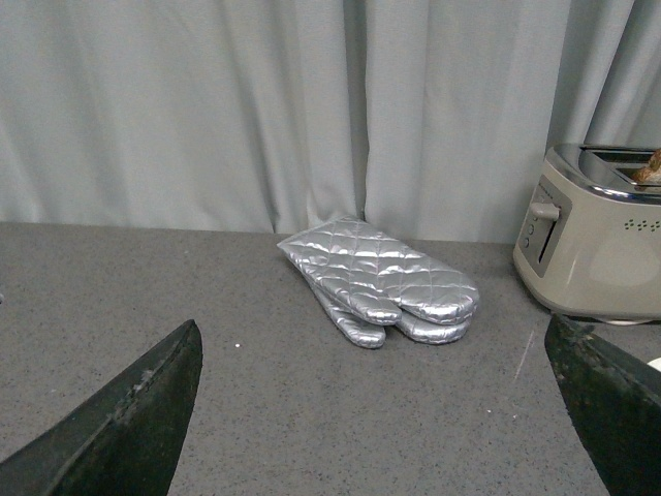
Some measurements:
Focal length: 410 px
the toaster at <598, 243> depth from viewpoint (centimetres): 47.3
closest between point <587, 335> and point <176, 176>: point <587, 335>
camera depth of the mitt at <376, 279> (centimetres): 55.8
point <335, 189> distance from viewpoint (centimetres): 65.9
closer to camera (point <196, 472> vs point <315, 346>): point <196, 472>
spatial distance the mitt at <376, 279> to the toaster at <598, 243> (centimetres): 26.6
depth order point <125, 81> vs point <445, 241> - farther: point <445, 241>
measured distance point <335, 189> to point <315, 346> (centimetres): 27.1
